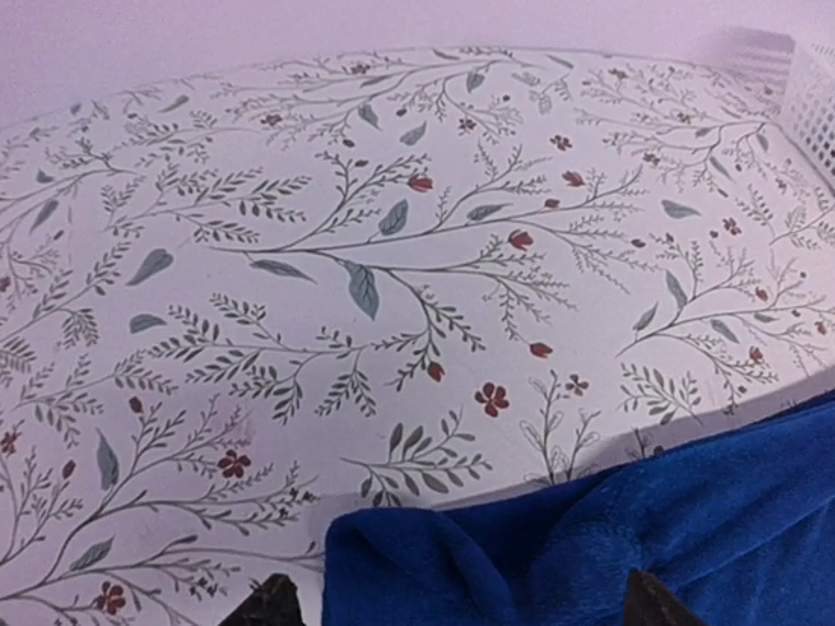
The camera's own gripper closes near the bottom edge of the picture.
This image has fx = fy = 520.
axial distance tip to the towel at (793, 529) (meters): 0.099
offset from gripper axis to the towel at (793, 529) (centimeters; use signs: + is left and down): (-17.9, 10.2)
